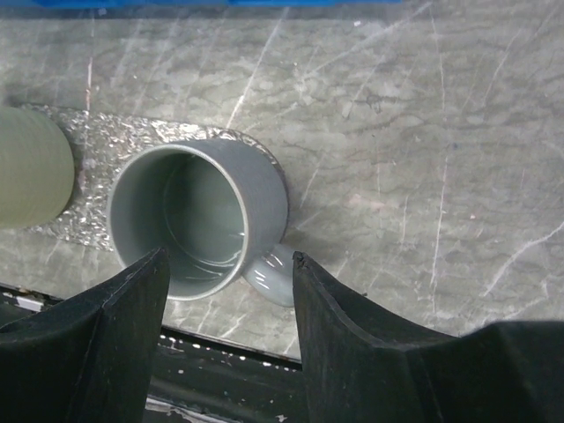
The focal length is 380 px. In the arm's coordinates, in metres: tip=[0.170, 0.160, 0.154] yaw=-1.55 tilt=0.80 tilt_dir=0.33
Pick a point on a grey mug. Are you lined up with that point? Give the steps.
Grey mug: pixel (197, 211)
Spot straight below the gripper: (296, 213)
Gap right in the picture ≈ -0.074 m
Gap up in the picture ≈ 0.000 m
Picture right, in the arm's axes = (cos(yaw), sin(yaw)) = (cos(-1.55), sin(-1.55)) = (0.021, -1.000)
Picture up, in the arm's axes = (-sin(yaw), cos(yaw)) = (1.000, 0.021)
Move = gap right × picture right + gap up × picture up = -0.074 × (0.021, -1.000) + 0.000 × (1.000, 0.021) = (-0.002, 0.074) m
Target = tip + move = (0.170, 0.160) + (-0.002, 0.074) = (0.168, 0.234) m
Length of the move = √((-0.002)² + 0.074²) = 0.074 m
Lined up (within 0.02 m)? 0.074 ≥ 0.02, so no
